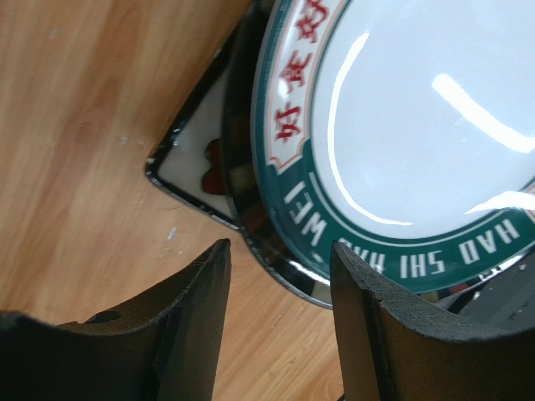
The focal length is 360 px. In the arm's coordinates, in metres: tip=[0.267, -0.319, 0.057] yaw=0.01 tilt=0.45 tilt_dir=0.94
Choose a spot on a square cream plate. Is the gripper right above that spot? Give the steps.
Square cream plate: pixel (193, 163)
Going straight down, the gripper lands at: (276, 241)
Offset right in the image: about -0.030 m
Offset up in the image: about 0.029 m
Image right, in the arm's axes = (cos(yaw), sin(yaw)) = (cos(0.01), sin(0.01)) = (1.000, 0.010)
Image up, in the arm's axes = (-sin(yaw), cos(yaw)) = (-0.010, 1.000)
Move = offset right * image right + offset up * image up = -0.030 * (1.000, 0.010) + 0.029 * (-0.010, 1.000) = (-0.030, 0.029) m
Target = tip + move = (0.267, -0.319) + (-0.030, 0.029) = (0.237, -0.290) m
Distance to move = sqrt((-0.030)^2 + 0.029^2) = 0.042 m
Lined up (within 0.02 m)? 0.042 >= 0.02, so no
